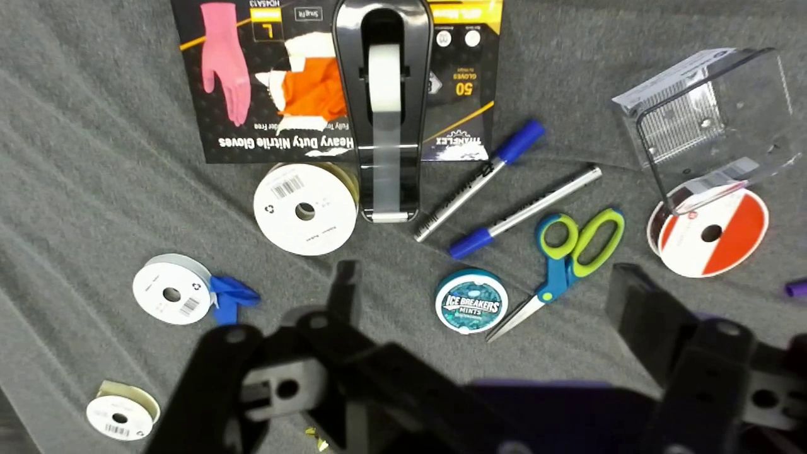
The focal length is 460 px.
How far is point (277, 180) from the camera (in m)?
0.440
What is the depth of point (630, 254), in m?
0.490
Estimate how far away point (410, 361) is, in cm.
9.4
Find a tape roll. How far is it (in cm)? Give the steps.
Pixel: (304, 203)
Endpoints: (254, 199), (355, 219)
Size in the image = sqrt((355 - 254)^2 + (219 - 199)^2) = 103 px
Physical size ≈ 10.0 cm
Distance = focal length * physical size / size in the image = 460 * 10.0 / 103 = 44.7 cm
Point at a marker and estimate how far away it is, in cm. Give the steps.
Pixel: (519, 142)
Endpoints: (418, 230), (540, 124)
Size in the image = sqrt((540 - 418)^2 + (230 - 124)^2) = 162 px
Physical size ≈ 15.5 cm
Distance = focal length * physical size / size in the image = 460 * 15.5 / 162 = 44.0 cm
